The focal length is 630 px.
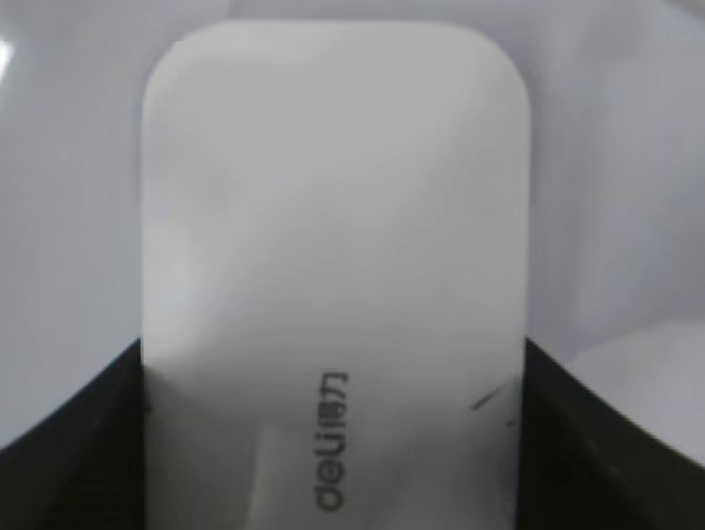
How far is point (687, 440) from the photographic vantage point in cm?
13.9

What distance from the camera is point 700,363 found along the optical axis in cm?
13.6

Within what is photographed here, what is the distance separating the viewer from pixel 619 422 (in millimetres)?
88

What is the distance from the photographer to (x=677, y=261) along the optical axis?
0.13 meters

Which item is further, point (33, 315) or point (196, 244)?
point (33, 315)

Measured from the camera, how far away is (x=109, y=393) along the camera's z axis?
3.68 inches

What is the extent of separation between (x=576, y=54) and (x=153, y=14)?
0.08 m

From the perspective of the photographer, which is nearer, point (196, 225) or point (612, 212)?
point (196, 225)

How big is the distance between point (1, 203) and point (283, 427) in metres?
0.08

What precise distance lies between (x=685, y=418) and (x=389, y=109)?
0.10 meters

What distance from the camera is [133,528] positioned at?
97mm

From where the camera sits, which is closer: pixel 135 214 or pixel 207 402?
pixel 207 402

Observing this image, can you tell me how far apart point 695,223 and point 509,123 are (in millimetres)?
58

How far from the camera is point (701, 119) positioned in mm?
125

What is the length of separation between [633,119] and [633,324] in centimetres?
4.2

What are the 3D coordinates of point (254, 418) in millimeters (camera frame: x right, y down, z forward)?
(-15, 24, 100)

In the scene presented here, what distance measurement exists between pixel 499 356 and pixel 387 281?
2.1 cm

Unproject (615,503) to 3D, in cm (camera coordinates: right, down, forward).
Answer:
(2.9, 2.6, 7.2)

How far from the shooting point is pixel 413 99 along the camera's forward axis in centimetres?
9.4

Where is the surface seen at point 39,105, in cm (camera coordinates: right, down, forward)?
(-6.4, -3.3, 12.7)

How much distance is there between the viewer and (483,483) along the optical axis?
102 millimetres
